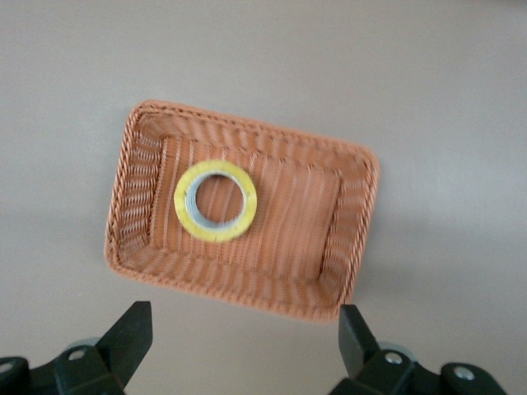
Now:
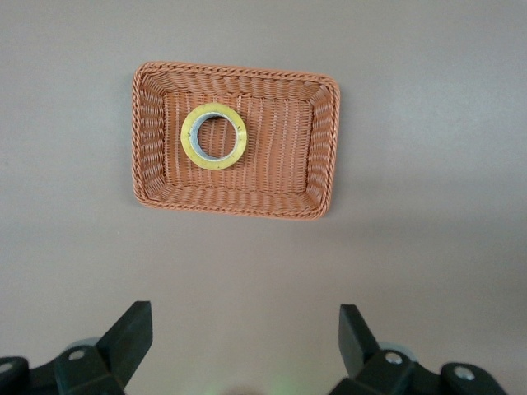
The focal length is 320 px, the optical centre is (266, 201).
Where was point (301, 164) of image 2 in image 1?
[318, 246]
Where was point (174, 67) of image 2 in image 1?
[181, 111]
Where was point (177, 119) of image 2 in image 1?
[175, 170]
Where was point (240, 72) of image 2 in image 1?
[260, 128]
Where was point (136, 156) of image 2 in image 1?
[114, 210]
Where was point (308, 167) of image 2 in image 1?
[325, 250]
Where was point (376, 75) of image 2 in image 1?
[420, 152]
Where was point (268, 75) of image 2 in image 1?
[293, 136]
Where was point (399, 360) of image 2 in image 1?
on the gripper
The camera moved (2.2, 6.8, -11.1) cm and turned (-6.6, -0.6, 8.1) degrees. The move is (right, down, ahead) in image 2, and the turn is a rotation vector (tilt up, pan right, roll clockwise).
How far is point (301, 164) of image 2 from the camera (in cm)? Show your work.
Match in image 1: (318, 246)
Lens distortion: small
With the camera's turn undone = (318, 246) rotated by (6.6, 0.6, -8.1) degrees = (324, 201)
Shift in y = 201 - 164 = 37 px
Pixels from centre = 201 - 201 = 0 px
Depth = (focal length * move down - pixels from centre * move ahead) / shift = (320 * 6.8 - 0 * (-11.1)) / 37 = (2176 - 0) / 37 = 2176 / 37 = 58.8 cm
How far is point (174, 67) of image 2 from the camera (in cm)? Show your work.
Match in image 1: (181, 111)
Lens distortion: small
With the camera's turn undone = (181, 111) rotated by (6.6, 0.6, -8.1) degrees = (167, 84)
Shift in y = 84 - 67 = 17 px
Pixels from centre = 84 - 201 = -117 px
Depth = (focal length * move down - pixels from centre * move ahead) / shift = (320 * 6.8 - (-117) * (-11.1)) / 17 = (2176 - 1298.7) / 17 = 877.3 / 17 = 51.6 cm
